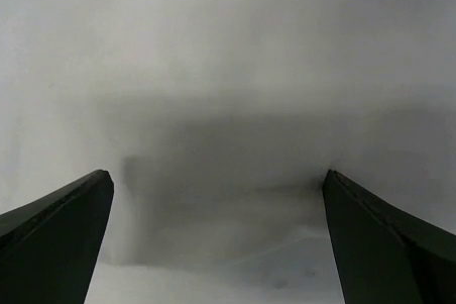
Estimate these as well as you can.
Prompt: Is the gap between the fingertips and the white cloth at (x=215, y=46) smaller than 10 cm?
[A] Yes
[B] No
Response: [A] Yes

